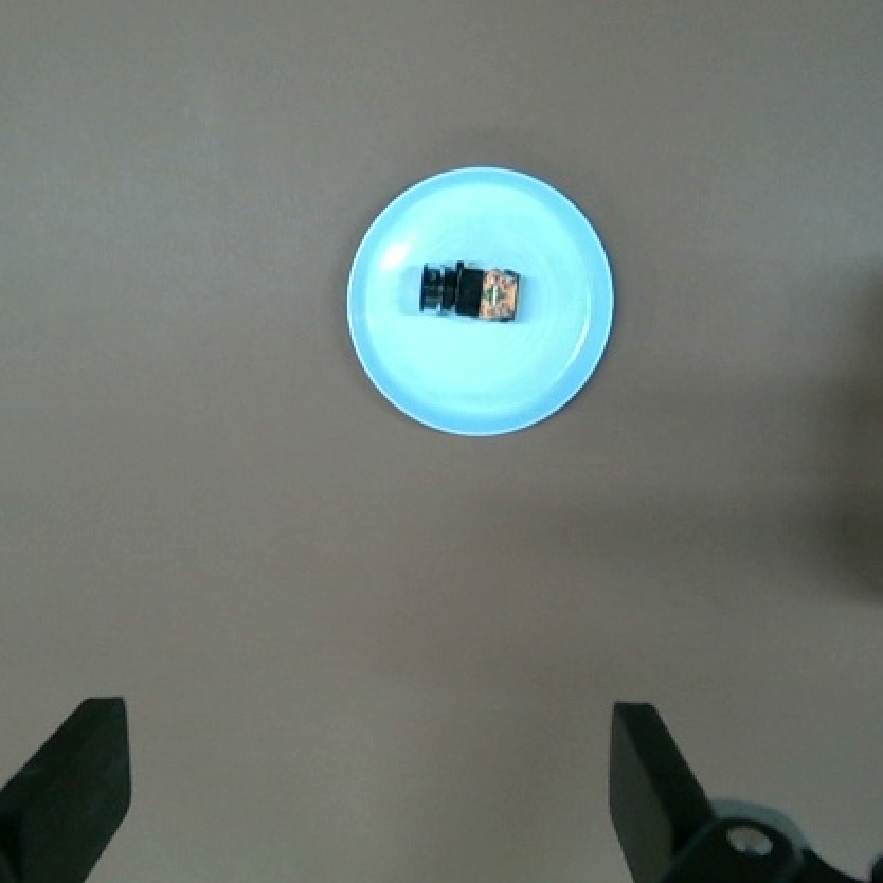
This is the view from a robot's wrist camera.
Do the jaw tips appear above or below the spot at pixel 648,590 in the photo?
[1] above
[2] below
2
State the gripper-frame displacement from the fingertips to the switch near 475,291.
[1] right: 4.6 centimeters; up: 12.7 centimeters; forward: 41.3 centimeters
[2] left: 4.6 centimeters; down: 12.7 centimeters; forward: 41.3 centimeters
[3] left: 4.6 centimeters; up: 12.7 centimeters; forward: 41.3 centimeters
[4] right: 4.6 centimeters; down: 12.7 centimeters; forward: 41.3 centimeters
1
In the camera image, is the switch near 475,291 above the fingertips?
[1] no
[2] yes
2
